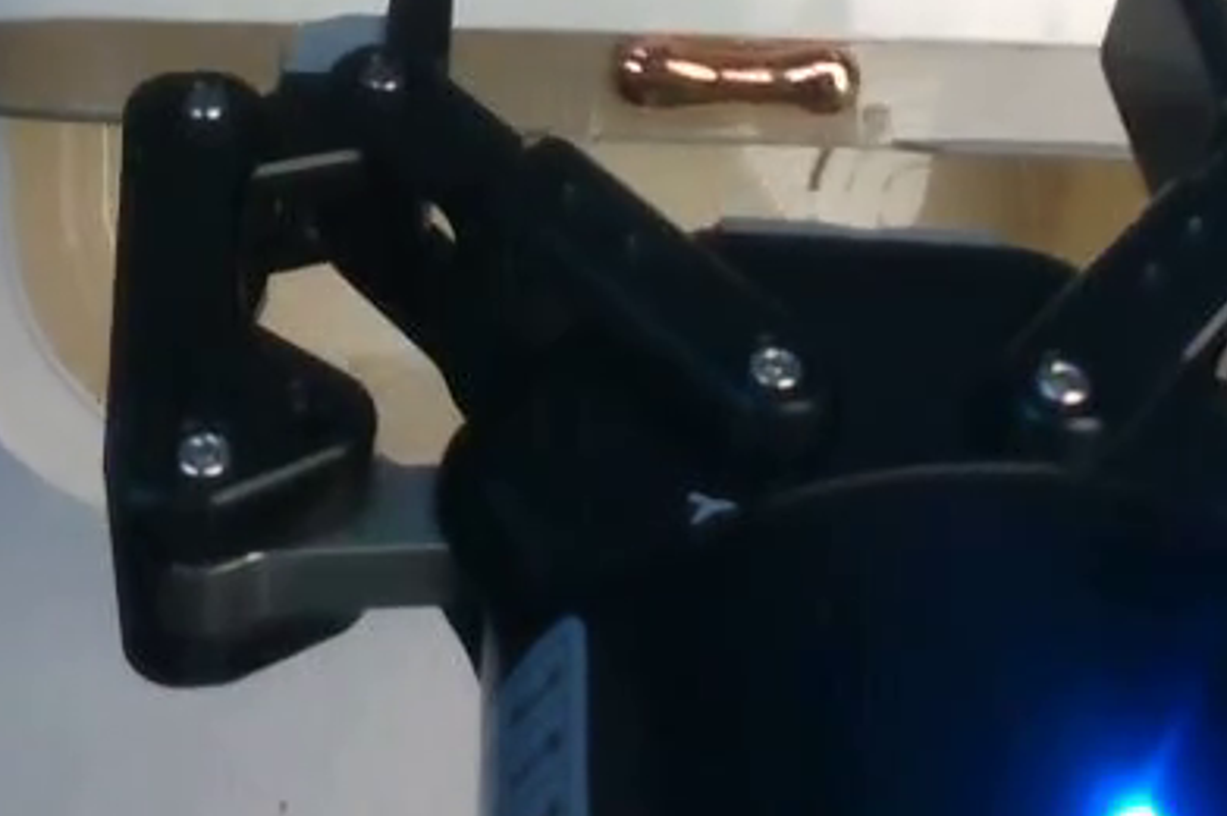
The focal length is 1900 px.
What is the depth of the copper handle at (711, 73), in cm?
34.1
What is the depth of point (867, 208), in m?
0.60
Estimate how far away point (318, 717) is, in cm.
62.0
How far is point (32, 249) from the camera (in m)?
0.47
